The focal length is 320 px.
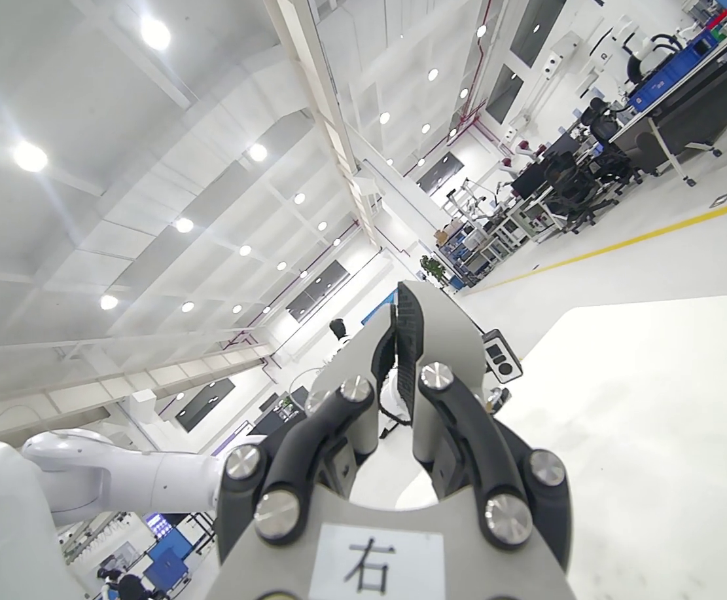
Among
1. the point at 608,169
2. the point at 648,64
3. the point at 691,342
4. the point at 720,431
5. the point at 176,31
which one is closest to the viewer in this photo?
the point at 720,431

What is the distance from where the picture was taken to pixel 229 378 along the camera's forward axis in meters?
6.105

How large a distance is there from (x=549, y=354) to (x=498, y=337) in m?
0.298

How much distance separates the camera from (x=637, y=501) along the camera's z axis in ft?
0.848

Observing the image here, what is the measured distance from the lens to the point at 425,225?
5355 millimetres

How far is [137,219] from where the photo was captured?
3.300m

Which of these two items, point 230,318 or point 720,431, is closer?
point 720,431

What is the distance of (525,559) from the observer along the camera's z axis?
52 mm

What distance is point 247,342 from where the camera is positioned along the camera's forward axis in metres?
6.568

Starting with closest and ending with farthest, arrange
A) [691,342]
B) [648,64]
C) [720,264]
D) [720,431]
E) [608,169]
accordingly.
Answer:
[720,431]
[691,342]
[720,264]
[648,64]
[608,169]

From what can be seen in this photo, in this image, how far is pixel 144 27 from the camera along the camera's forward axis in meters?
2.213

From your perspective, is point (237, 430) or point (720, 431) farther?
point (237, 430)

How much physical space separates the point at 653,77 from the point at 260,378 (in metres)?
6.568

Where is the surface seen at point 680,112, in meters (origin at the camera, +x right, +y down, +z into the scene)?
(2.395, -1.422, 2.068)

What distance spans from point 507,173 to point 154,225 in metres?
5.876

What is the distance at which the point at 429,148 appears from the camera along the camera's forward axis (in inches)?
252.39

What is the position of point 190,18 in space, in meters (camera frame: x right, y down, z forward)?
(-1.370, -2.221, 2.384)

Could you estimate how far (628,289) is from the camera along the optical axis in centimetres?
191.0

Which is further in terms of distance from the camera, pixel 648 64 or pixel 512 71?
pixel 512 71

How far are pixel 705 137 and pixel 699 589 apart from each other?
333.1 cm

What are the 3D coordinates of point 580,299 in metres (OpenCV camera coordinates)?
(1.752, -0.008, 2.394)

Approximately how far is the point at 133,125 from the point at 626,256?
4.247m

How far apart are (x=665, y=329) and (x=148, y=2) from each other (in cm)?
340.8
